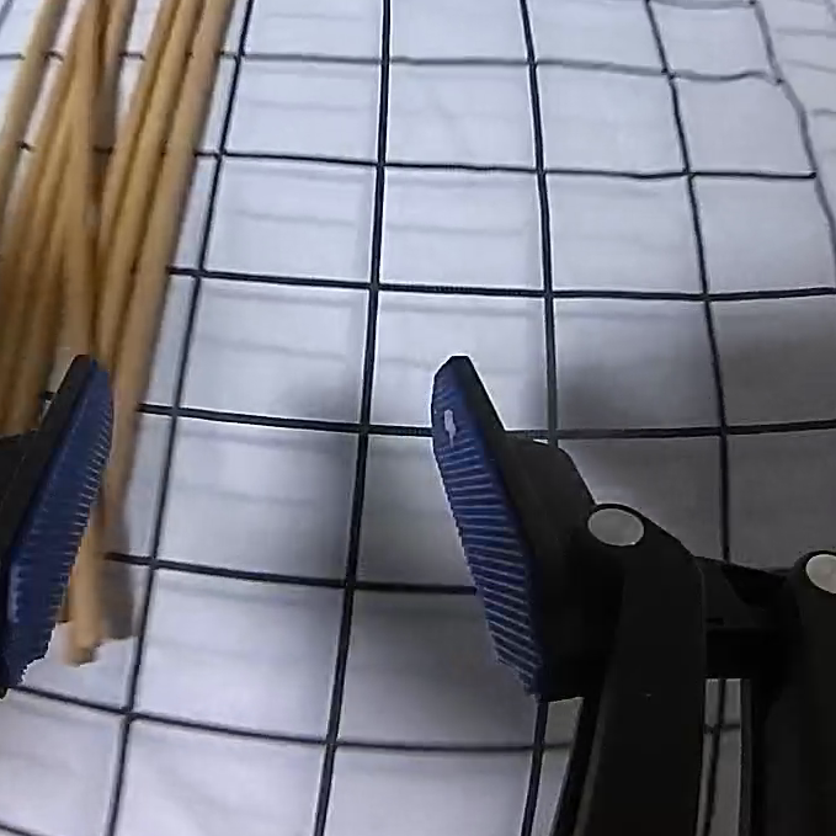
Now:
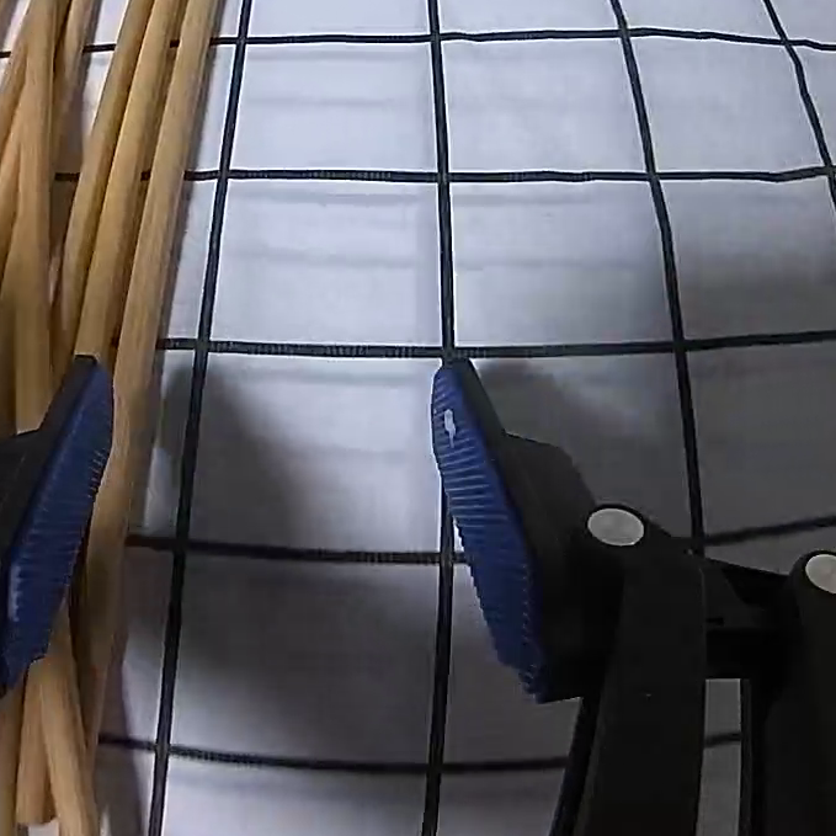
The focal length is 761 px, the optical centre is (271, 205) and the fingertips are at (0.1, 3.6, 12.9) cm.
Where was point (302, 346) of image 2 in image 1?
[271, 286]
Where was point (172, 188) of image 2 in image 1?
[183, 164]
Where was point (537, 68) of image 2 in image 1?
[463, 87]
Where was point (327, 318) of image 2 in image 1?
[293, 267]
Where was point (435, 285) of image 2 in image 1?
[370, 247]
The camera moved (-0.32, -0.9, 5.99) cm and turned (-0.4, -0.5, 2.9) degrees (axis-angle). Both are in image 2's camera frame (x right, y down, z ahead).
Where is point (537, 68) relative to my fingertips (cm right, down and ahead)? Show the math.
In image 1: (463, 87)
Lens distortion: too large to triangulate
Depth by eye ≈ 16.9 cm
Right of the camera ≈ 6.3 cm
Down from the camera ≈ -3.2 cm
From the fingertips = (right, down, depth) − fingertips = (6.3, -3.2, 16.9) − (0.1, 3.6, 12.9) = (6.2, -6.8, 4.0) cm
Is that point where the fingertips would close? no
